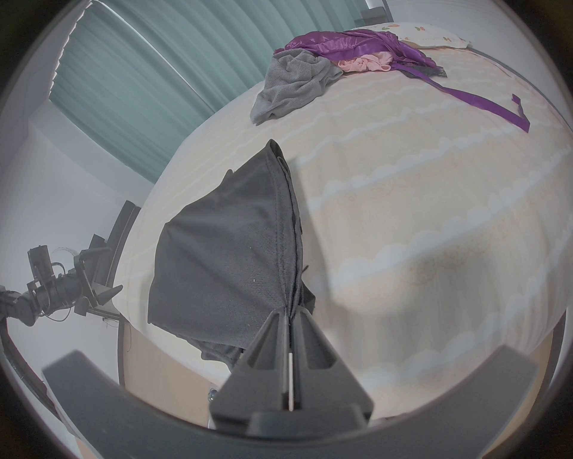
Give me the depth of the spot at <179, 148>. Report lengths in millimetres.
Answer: about 1077 millimetres
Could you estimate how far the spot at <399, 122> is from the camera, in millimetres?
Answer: about 141 millimetres
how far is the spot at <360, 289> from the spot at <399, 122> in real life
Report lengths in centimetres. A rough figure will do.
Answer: about 20 centimetres
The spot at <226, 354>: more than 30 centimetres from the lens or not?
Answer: no
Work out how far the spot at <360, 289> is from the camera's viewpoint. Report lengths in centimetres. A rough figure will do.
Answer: about 10 centimetres
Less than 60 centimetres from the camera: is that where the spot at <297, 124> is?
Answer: yes
